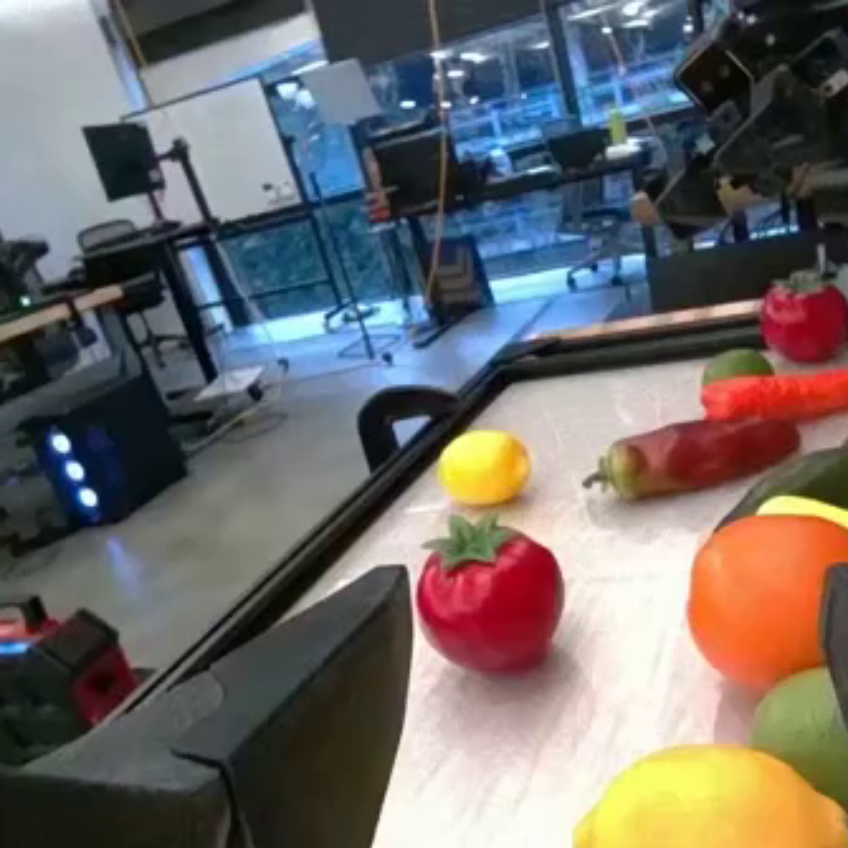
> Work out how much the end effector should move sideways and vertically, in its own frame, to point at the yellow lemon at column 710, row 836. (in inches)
You'd move 1.4 in to the right and 4.6 in down.
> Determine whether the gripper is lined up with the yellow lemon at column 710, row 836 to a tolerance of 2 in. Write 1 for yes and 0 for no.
0
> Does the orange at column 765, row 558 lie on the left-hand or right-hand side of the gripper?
Looks like right.
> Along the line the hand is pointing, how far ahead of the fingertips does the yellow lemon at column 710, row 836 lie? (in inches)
3.1 in along the approach axis.
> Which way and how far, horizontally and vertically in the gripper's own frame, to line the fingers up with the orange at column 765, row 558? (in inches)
The sideways and vertical offset from the gripper's axis to the orange at column 765, row 558 is 2.8 in to the right and 3.1 in down.
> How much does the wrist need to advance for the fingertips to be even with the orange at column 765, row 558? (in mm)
Still 172 mm.
